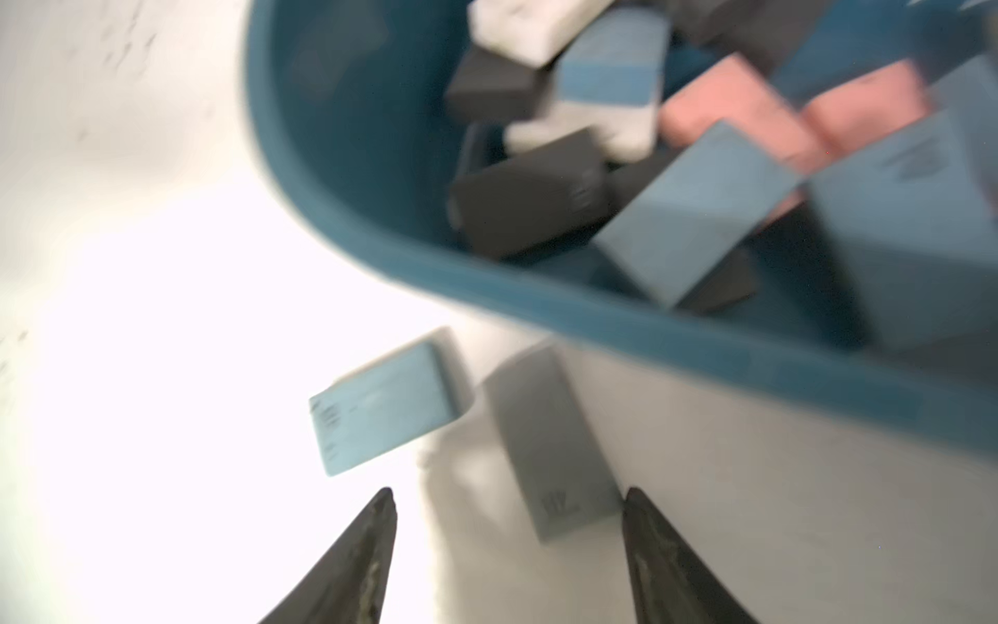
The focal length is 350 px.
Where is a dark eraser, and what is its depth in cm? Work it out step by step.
Pixel: (538, 196)
Edge pixels: (462, 223), (605, 170)
Size in pixels = √((605 - 462)² + (223 - 170)²) = 153 px
Actual size ≈ 4.3 cm
Distance from the camera = focal length · actual size / size in pixels = 350 · 4.3 / 153 = 9.8 cm
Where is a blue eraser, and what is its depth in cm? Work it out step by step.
Pixel: (608, 70)
Edge pixels: (567, 49), (665, 59)
Size in pixels = √((665 - 567)² + (59 - 49)²) = 99 px
Actual size ≈ 2.5 cm
Distance from the camera = focal length · actual size / size in pixels = 350 · 2.5 / 99 = 8.8 cm
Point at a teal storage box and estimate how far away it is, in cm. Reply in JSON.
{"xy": [351, 66], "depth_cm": 8.2}
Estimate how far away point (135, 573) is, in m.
0.12
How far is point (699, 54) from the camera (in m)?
0.11
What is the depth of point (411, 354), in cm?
10.7
